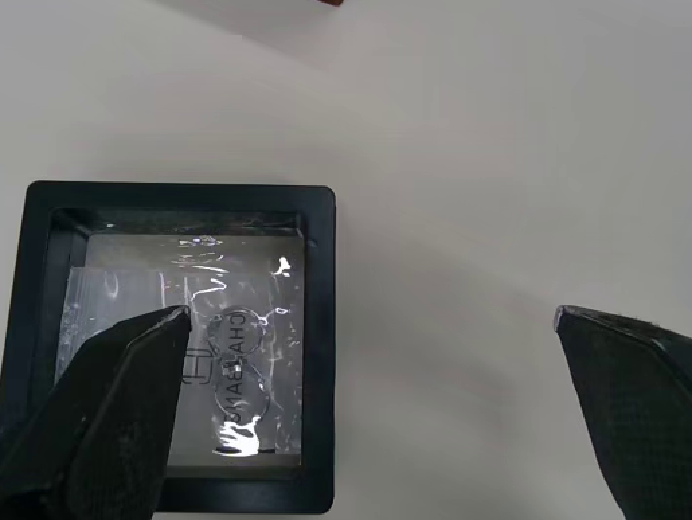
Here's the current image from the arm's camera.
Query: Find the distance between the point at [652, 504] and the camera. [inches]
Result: Around 2.8in
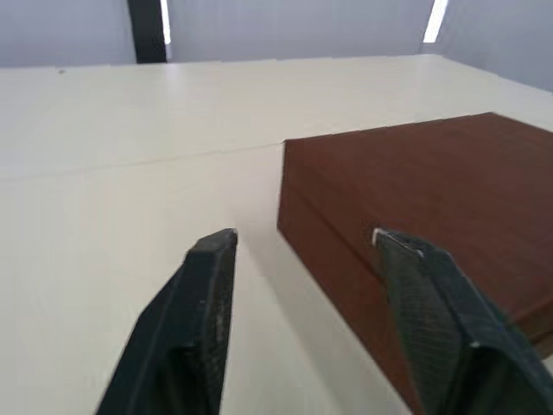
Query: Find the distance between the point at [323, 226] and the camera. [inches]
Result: Around 8.1in
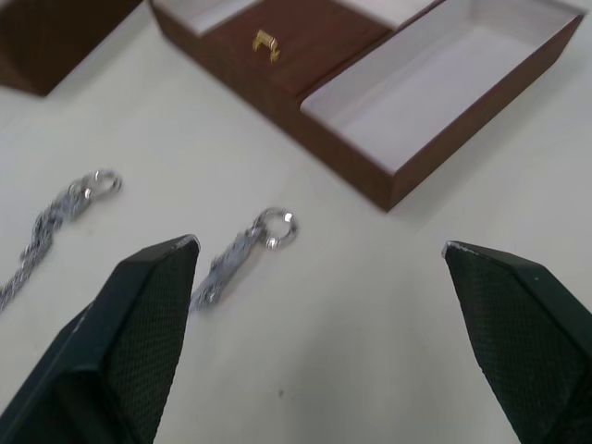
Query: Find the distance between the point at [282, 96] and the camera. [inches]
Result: Around 6.9in
